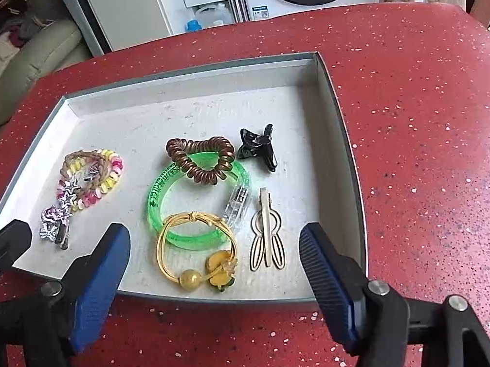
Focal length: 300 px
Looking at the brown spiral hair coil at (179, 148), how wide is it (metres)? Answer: Close to 0.045 m.
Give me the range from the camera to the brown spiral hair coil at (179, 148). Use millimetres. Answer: Looks like 225 mm.
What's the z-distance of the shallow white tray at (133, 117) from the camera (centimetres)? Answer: Roughly 31.0 cm.
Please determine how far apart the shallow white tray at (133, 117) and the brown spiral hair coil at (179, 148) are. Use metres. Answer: Around 0.109 m, point to point.
